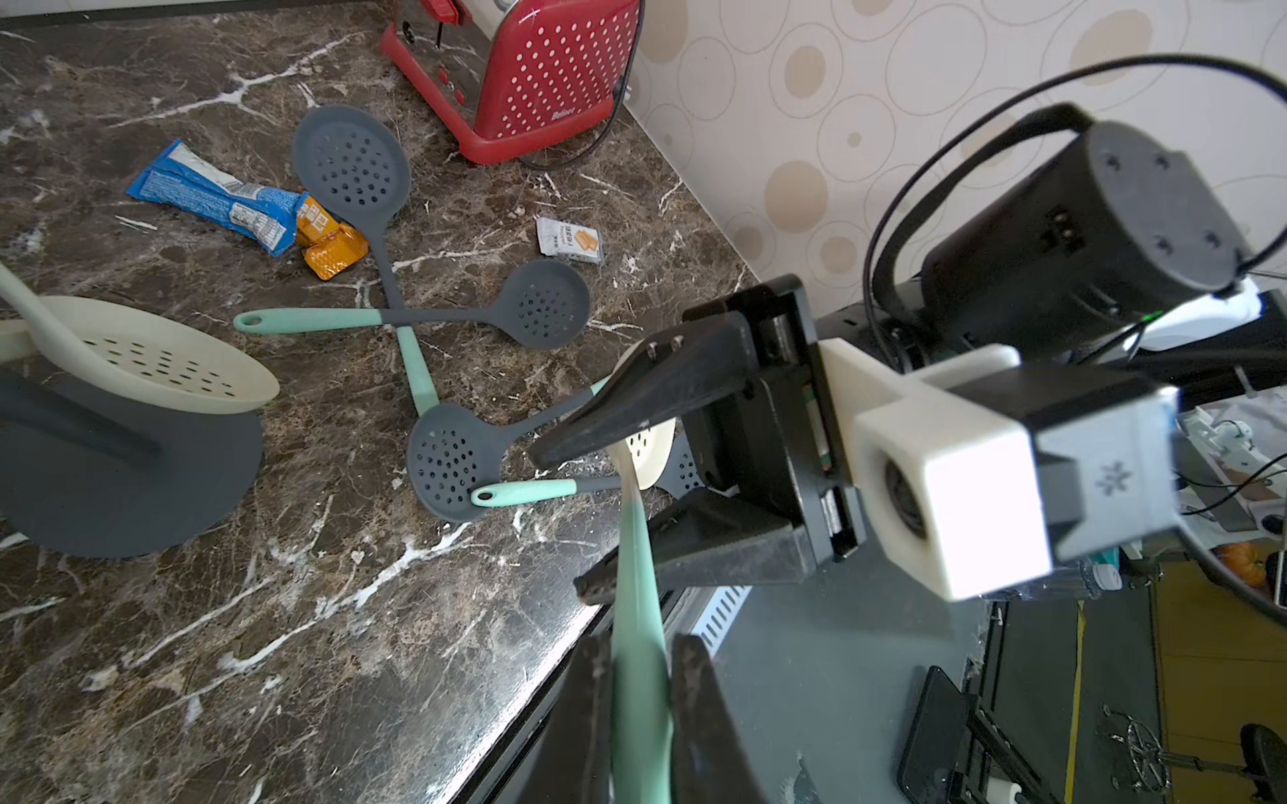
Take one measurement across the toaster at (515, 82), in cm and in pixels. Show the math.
Real size ~ 26.8 cm
Endpoints: (411, 82), (619, 82)
Size in the image = 619 - 411 = 208 px
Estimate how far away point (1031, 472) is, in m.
0.081
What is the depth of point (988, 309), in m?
0.159
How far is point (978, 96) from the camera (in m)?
0.535
